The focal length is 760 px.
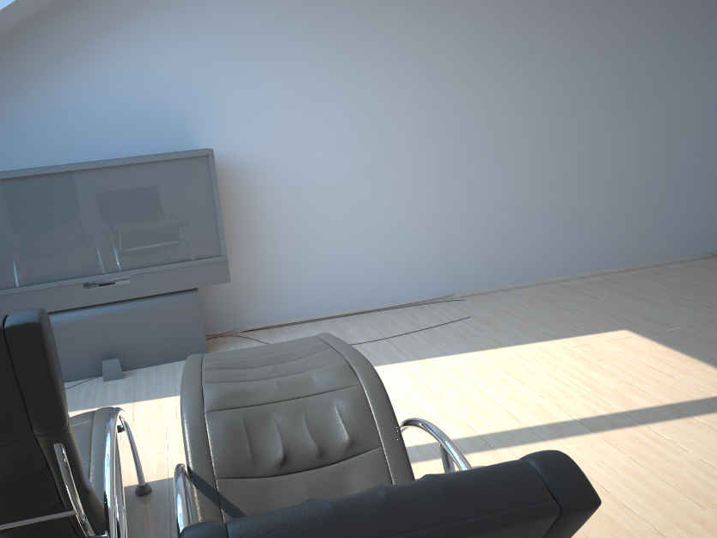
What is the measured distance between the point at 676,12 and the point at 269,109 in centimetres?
351

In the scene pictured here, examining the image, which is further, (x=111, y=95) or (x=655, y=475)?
(x=111, y=95)

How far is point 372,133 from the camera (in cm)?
594

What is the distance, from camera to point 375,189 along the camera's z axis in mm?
6028

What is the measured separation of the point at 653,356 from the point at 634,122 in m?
2.65

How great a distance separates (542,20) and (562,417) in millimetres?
3573

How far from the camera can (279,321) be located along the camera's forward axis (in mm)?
6015

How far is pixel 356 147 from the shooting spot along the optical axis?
5.93 meters

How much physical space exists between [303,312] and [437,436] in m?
3.87

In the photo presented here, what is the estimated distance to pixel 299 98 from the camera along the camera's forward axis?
18.9ft

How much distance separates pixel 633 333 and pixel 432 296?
68.7 inches

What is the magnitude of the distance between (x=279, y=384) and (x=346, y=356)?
0.96 ft

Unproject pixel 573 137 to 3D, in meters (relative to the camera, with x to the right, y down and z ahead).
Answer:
(1.78, -1.09, 6.39)

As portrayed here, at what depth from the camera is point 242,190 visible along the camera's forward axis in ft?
18.9

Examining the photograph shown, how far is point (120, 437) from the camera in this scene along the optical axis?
4113 millimetres

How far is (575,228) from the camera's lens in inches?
258

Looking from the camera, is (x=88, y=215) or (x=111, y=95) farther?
(x=111, y=95)

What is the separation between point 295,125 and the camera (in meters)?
5.78

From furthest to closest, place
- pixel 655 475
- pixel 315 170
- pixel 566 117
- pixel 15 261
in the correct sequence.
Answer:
pixel 566 117, pixel 315 170, pixel 15 261, pixel 655 475

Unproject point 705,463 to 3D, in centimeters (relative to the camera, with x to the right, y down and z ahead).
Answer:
(148, 83, 329)

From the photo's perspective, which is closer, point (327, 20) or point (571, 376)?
point (571, 376)

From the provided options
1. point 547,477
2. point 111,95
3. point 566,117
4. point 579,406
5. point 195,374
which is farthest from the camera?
point 566,117

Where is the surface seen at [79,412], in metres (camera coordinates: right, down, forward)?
(-1.69, 0.87, 4.56)
